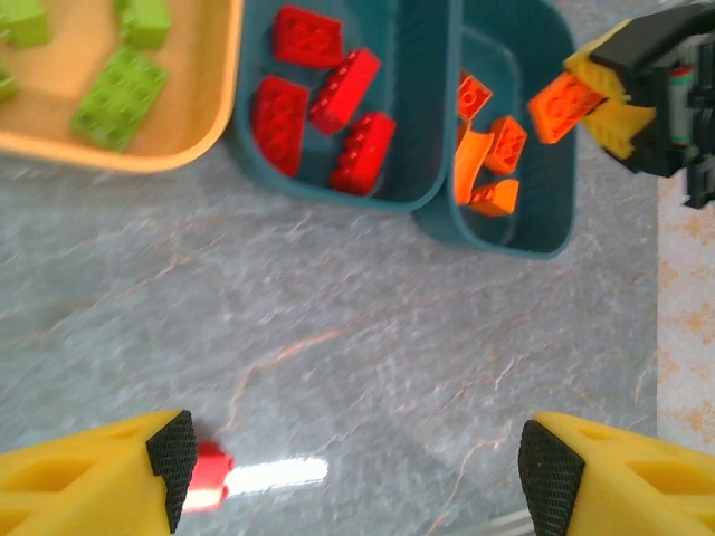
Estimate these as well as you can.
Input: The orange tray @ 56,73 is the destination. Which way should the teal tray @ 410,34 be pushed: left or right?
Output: left
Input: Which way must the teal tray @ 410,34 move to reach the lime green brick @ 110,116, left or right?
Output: left
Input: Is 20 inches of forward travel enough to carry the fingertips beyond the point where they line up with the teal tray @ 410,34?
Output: yep
